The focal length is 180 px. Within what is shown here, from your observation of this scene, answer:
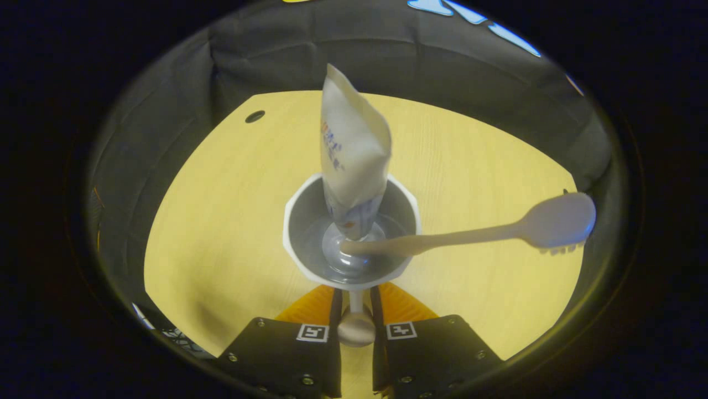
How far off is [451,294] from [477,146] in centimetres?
28.4

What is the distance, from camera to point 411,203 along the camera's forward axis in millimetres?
96

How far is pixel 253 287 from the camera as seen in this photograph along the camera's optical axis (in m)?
0.186

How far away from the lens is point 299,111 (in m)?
0.322

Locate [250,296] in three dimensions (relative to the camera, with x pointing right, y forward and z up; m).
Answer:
(-0.124, 0.181, -0.113)

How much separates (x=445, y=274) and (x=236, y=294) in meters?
0.260

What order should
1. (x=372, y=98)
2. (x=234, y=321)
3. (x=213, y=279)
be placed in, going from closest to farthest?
(x=234, y=321)
(x=213, y=279)
(x=372, y=98)

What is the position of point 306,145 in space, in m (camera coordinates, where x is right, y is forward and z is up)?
(-0.071, 0.271, 0.132)

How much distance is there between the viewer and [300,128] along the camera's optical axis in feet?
0.966

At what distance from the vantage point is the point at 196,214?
0.238 m

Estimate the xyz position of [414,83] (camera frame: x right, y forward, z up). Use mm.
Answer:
(169, 336, 400)

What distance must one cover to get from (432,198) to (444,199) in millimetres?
18

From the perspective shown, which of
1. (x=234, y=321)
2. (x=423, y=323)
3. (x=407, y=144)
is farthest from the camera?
(x=407, y=144)

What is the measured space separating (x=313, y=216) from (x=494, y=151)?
0.351 metres

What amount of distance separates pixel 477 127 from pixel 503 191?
0.599ft

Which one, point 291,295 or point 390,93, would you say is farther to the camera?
point 390,93

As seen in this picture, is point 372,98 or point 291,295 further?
point 372,98

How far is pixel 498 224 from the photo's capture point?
0.626 ft

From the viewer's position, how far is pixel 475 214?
0.201m

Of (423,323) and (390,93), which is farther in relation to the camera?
(390,93)

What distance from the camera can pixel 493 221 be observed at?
0.635ft

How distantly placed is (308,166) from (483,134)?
13.83 inches

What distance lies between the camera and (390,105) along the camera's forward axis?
30.9 cm
